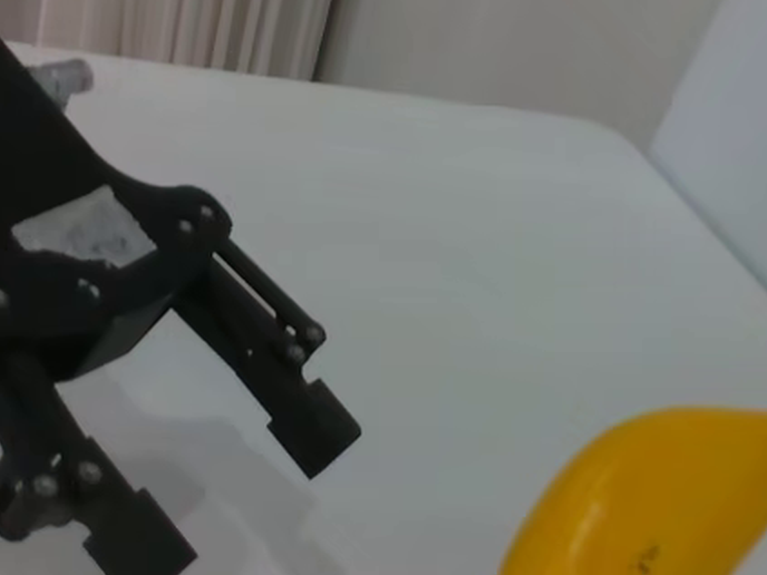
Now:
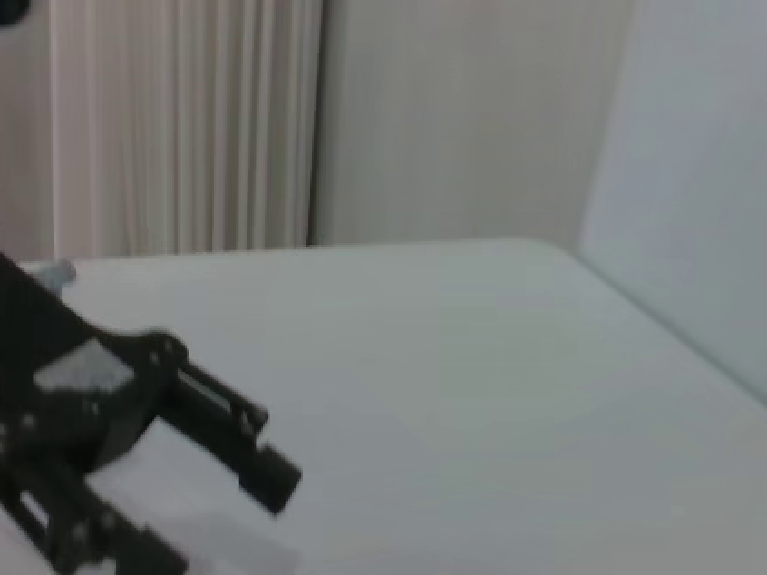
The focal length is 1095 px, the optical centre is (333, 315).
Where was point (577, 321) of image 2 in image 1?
[655, 244]
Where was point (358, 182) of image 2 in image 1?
[382, 17]
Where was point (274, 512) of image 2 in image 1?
[310, 475]
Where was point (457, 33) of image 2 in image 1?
out of view
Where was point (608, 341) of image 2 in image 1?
[689, 275]
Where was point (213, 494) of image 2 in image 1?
[214, 401]
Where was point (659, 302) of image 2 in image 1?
[749, 235]
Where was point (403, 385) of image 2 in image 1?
[452, 292]
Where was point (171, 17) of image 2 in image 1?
out of view
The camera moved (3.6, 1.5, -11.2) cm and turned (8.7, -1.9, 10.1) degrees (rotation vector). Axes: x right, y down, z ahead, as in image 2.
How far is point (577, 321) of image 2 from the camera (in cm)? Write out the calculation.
In image 1: (655, 244)
Lens distortion: small
Corrected for the turn = (655, 244) rotated by (-8.7, 1.9, -10.1) degrees = (691, 351)
Shift in x = 691 - 577 = 114 px
Pixels from centre = 691 - 333 = 358 px
Depth = (focal length · move right - pixels from centre · move ahead) / shift = (1095 · 3.6 - 358 · (-11.2)) / 114 = (3942 - (-4009.6)) / 114 = 7951.6 / 114 = 69.8 cm
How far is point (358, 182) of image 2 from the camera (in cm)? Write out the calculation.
In image 1: (382, 17)
Lens distortion: small
Corrected for the turn = (382, 17) rotated by (-8.7, 1.9, -10.1) degrees = (379, 182)
Shift in x = 379 - 358 = 21 px
Pixels from centre = 379 - 333 = 46 px
Depth = (focal length · move right - pixels from centre · move ahead) / shift = (1095 · 3.6 - 46 · (-11.2)) / 21 = (3942 - (-515.2)) / 21 = 4457.2 / 21 = 212.2 cm
